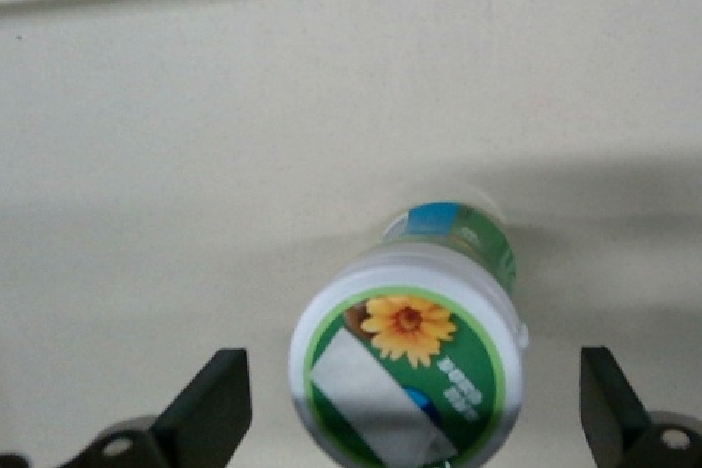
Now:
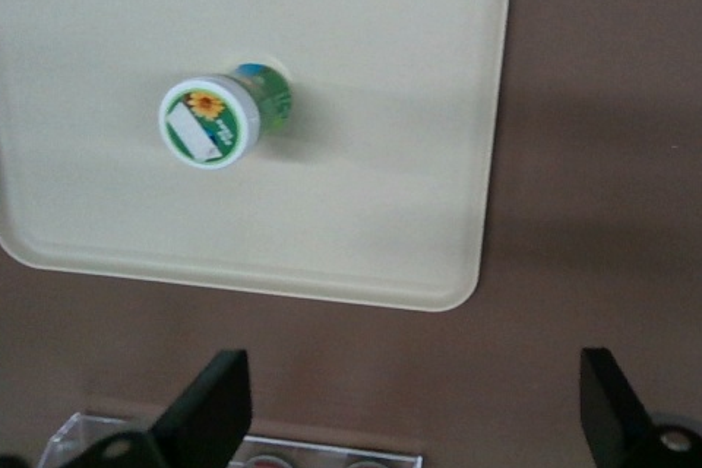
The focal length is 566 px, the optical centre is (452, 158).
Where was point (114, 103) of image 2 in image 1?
[178, 319]
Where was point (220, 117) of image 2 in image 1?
[446, 353]
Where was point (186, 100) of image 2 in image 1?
[356, 322]
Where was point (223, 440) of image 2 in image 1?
on the gripper
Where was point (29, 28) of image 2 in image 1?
[24, 208]
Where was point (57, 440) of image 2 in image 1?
out of view
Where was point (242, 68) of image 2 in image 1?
[417, 215]
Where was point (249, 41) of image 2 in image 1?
[420, 162]
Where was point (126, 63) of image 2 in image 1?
[194, 242]
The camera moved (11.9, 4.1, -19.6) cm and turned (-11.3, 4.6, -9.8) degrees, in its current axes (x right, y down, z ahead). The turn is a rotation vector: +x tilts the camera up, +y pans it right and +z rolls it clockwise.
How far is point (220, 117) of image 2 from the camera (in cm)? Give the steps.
In image 1: (446, 353)
Lens distortion: small
Without the rotation = (446, 353) rotated by (11.3, -4.6, 9.8) degrees = (379, 228)
Disparity in x = 379 - 220 = 159 px
Pixels from centre = 379 - 452 = -73 px
Depth = (focal length * move right - pixels from centre * move ahead) / disparity = (566 * 11.9 - (-73) * (-19.6)) / 159 = (6735.4 - 1430.8) / 159 = 5304.6 / 159 = 33.4 cm
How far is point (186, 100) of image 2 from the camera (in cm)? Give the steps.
In image 1: (356, 322)
Lens distortion: small
Without the rotation = (356, 322) rotated by (11.3, -4.6, 9.8) degrees = (296, 186)
Disparity in x = 296 - 186 = 110 px
Pixels from centre = 296 - 452 = -156 px
Depth = (focal length * move right - pixels from centre * move ahead) / disparity = (566 * 11.9 - (-156) * (-19.6)) / 110 = (6735.4 - 3057.6) / 110 = 3677.8 / 110 = 33.4 cm
